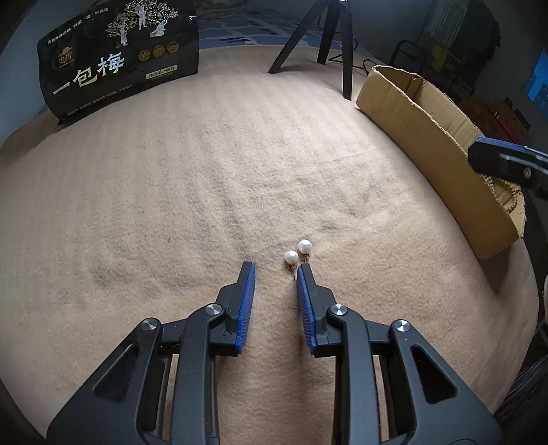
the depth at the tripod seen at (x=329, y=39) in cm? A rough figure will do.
Around 25 centimeters.
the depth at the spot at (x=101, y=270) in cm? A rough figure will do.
Around 11 centimeters.
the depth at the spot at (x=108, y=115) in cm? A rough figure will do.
Around 18 centimeters.
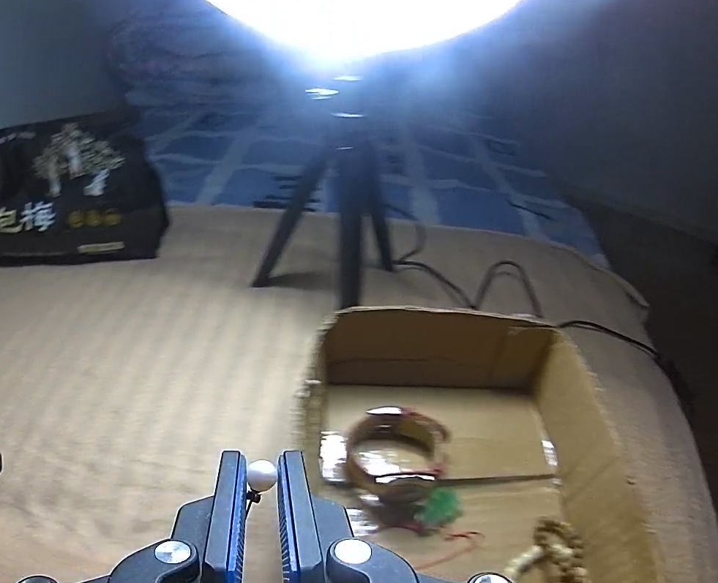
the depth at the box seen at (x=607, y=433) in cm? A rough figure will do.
Around 23 centimeters.
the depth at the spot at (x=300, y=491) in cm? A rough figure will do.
Around 10 centimeters.
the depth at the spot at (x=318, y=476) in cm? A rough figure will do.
Around 24 centimeters.
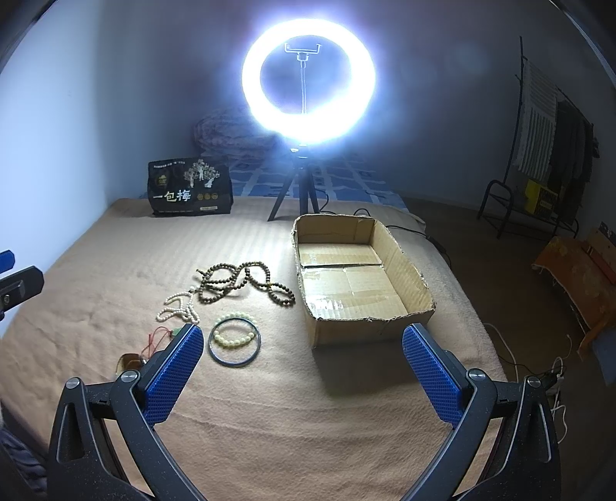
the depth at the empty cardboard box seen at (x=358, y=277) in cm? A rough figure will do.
Around 40 centimeters.
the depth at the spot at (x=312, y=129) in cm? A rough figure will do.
Around 43 centimeters.
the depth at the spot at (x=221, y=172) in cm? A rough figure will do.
Around 55 centimeters.
